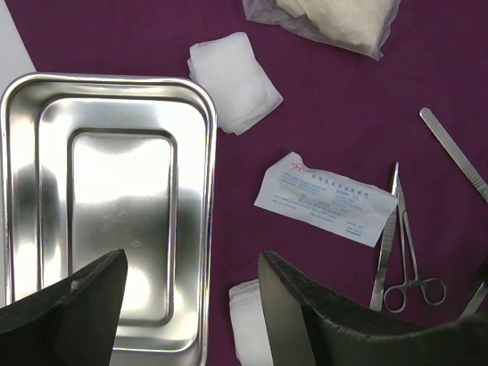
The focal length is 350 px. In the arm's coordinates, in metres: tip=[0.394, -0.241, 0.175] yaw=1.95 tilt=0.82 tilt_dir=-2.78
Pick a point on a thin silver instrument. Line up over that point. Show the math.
Thin silver instrument: at (427, 116)
Where the gripper would land: (196, 225)
Offset right in the picture ≈ 0.197 m
Offset up in the picture ≈ 0.091 m
Picture right, in the arm's axes = (cos(yaw), sin(yaw)) = (cos(1.95), sin(1.95)) = (-0.370, 0.929)
Picture up, in the arm's axes = (-sin(yaw), cos(yaw)) = (-0.929, -0.370)
Move = offset right · picture right + offset up · picture up = 0.197 · (-0.370, 0.929) + 0.091 · (-0.929, -0.370) = (-0.157, 0.149) m
Goal = tip + move = (0.394, -0.241) + (-0.157, 0.149) = (0.237, -0.092) m
Distance to move = √((-0.157)² + 0.149²) = 0.216 m
Lined up before the move (within 0.02 m)? 0.216 ≥ 0.02, so no
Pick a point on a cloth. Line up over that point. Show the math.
Cloth: at (247, 316)
Where the gripper would land: (196, 225)
Offset right in the picture ≈ 0.043 m
Offset up in the picture ≈ -0.078 m
Picture right, in the arm's axes = (cos(yaw), sin(yaw)) = (cos(1.95), sin(1.95)) = (-0.370, 0.929)
Picture up, in the arm's axes = (-sin(yaw), cos(yaw)) = (-0.929, -0.370)
Move = offset right · picture right + offset up · picture up = 0.043 · (-0.370, 0.929) + (-0.078) · (-0.929, -0.370) = (0.057, 0.069) m
Goal = tip + move = (0.394, -0.241) + (0.057, 0.069) = (0.451, -0.172) m
Distance to move = √(0.057² + 0.069²) = 0.089 m
Lined up before the move (within 0.02 m)? 0.089 ≥ 0.02, so no
